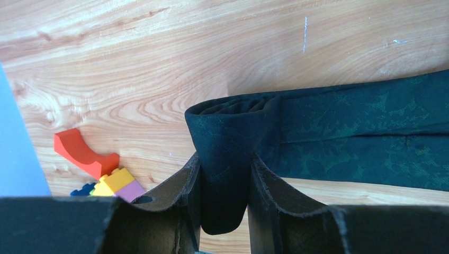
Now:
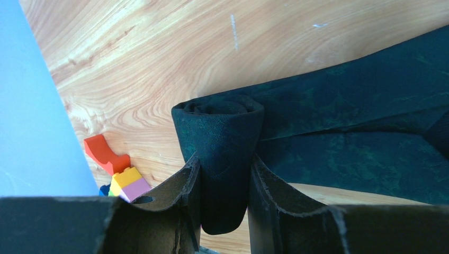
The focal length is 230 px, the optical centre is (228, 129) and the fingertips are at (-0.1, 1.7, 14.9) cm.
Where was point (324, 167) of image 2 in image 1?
[379, 166]
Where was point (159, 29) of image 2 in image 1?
[204, 17]
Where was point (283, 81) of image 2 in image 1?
[352, 86]
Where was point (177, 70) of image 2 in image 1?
[219, 63]
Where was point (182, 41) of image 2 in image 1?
[235, 34]
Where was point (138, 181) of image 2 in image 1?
[131, 184]
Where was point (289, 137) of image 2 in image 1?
[348, 137]
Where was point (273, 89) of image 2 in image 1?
[342, 92]
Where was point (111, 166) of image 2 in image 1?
[99, 167]
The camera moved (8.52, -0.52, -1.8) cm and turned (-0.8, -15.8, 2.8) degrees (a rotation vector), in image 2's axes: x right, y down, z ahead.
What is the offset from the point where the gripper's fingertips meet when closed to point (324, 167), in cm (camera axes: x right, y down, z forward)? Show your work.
Match in image 1: (379, 166)
Lens distortion: small
Without the rotation = (379, 166) rotated by (0.8, 15.8, -2.8) degrees = (495, 161)
Disparity in x = 495 - 324 = 171 px
Pixels from centre = 495 - 228 = 267 px
Depth = (focal length * move right - pixels from centre * move ahead) / disparity = (230 * 8.52 - 267 * (-1.8)) / 171 = (1959.6 - (-480.6)) / 171 = 2440.2 / 171 = 14.3 cm
Right of the camera = (x - centre x) * depth / focal length = (324 - 228) * 14.3 / 230 = 6.0 cm
Down from the camera = (y - centre y) * depth / focal length = (167 - 129) * 14.3 / 230 = 2.4 cm
Offset = (right, down, depth) - fingertips = (6.0, 2.4, 14.3) - (-0.1, 1.7, 14.9) = (6.1, 0.7, -0.6) cm
If I closed now, would that point be between the fingertips? no
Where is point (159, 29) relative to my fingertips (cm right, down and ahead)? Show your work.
Match in image 1: (204, 17)
Lens distortion: small
Without the rotation = (204, 17) rotated by (0.8, 15.8, -2.8) degrees = (262, 12)
Disparity in x = 262 - 159 = 103 px
Pixels from centre = 262 - 228 = 34 px
Depth = (focal length * move right - pixels from centre * move ahead) / disparity = (230 * 8.52 - 34 * (-1.8)) / 103 = (1959.6 - (-61.2)) / 103 = 2020.8 / 103 = 19.6 cm
Right of the camera = (x - centre x) * depth / focal length = (159 - 228) * 19.6 / 230 = -5.9 cm
Down from the camera = (y - centre y) * depth / focal length = (29 - 129) * 19.6 / 230 = -8.5 cm
Offset = (right, down, depth) - fingertips = (-5.9, -8.5, 19.6) - (-0.1, 1.7, 14.9) = (-5.8, -10.2, 4.7) cm
If I closed now, would that point be between the fingertips? no
